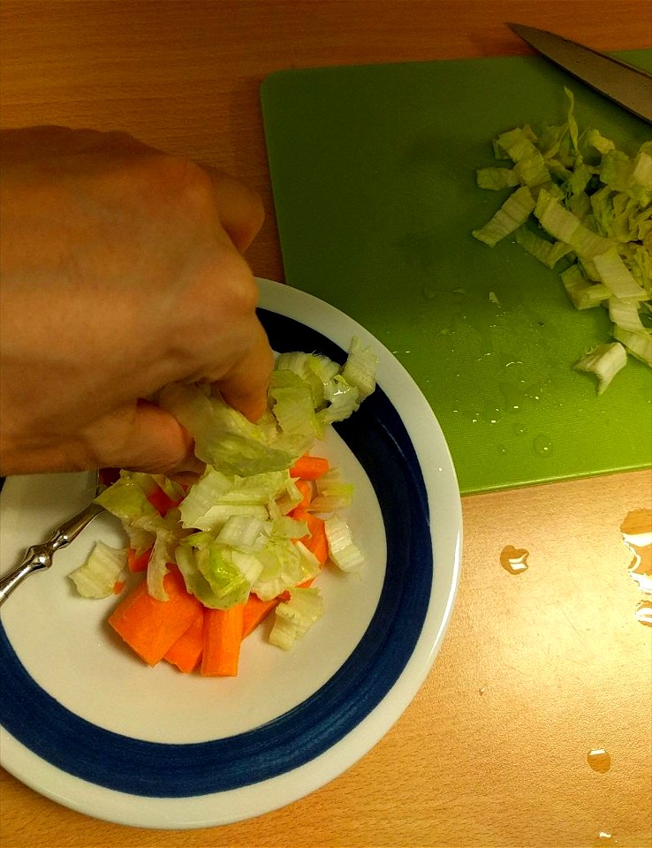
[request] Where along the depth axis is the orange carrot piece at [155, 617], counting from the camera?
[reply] 42.2 centimeters
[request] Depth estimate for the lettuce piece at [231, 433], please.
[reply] 36.6 centimeters
